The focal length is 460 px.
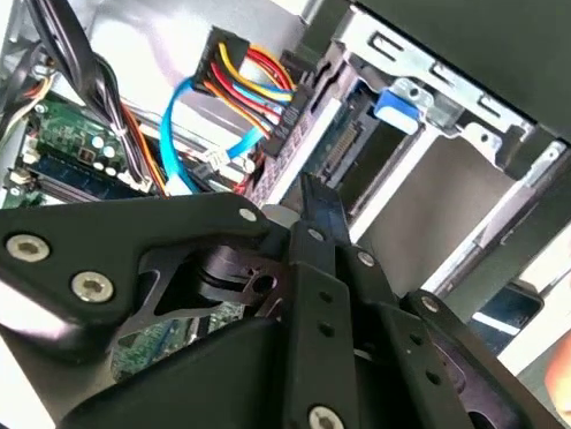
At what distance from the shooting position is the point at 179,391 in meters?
0.07

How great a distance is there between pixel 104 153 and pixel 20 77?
92 millimetres

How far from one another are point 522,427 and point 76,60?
0.684ft

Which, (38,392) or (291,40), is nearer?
(38,392)

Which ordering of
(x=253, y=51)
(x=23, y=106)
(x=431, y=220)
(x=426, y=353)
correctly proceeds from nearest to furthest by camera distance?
(x=426, y=353)
(x=253, y=51)
(x=431, y=220)
(x=23, y=106)

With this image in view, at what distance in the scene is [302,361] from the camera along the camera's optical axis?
2.84 inches

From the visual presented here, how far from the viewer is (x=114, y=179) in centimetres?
33.1

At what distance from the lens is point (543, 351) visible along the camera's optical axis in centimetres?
46.5

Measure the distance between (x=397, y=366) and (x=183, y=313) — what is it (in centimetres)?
5.1

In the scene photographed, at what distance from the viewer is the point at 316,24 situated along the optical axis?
0.15 metres

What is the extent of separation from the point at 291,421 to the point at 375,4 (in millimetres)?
128

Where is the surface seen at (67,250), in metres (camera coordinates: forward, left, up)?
(0.074, 0.036, -0.006)

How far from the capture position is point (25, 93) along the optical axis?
28.6cm

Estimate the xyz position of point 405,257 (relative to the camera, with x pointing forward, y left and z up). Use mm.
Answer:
(274, -72, -26)

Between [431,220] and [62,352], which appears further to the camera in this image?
[431,220]

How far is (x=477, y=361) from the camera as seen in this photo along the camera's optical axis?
103mm

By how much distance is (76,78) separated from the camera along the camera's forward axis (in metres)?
0.21

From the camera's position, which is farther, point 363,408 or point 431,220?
point 431,220

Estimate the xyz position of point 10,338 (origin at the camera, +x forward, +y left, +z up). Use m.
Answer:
(0.065, 0.040, -0.018)

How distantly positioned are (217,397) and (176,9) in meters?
0.29

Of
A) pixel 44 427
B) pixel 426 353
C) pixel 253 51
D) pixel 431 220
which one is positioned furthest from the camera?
pixel 431 220

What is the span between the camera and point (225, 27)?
1.008ft

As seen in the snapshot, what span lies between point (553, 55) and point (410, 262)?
14.0cm
